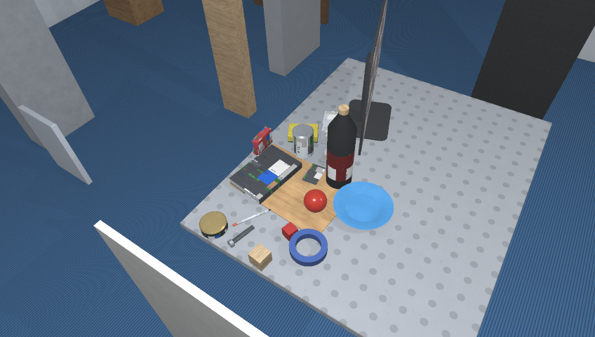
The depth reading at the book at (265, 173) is 1.4 m.
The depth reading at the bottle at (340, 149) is 1.2 m.
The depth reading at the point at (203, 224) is 1.2 m.
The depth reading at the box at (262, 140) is 1.4 m.
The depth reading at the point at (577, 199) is 2.3 m.
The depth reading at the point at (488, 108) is 1.6 m.
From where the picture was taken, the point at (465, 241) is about 1.2 m away.
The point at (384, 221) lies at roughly 1.2 m from the camera.
